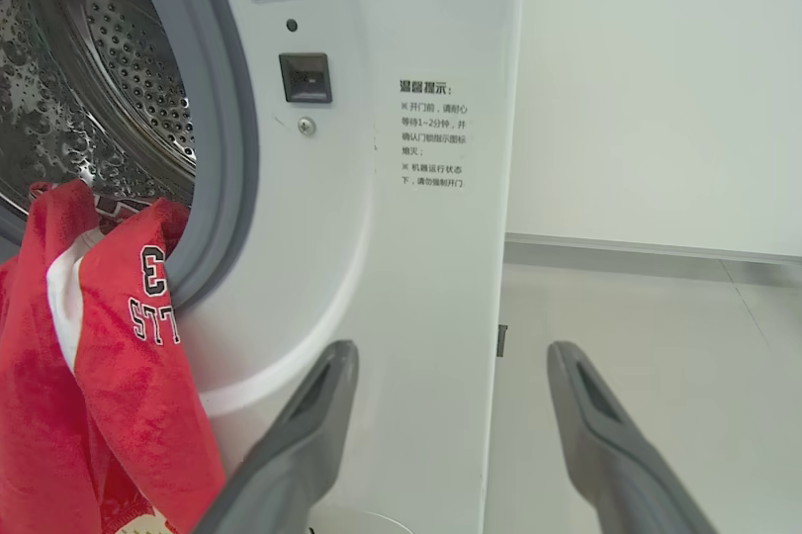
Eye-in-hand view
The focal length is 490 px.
Is the printed notice at column 435, row 125's width under 64 millimetres? Yes or no?
Answer: Yes
How much length does the printed notice at column 435, row 125 have? A rough figure will do. Write numbers in words.
Answer: Forty-four millimetres
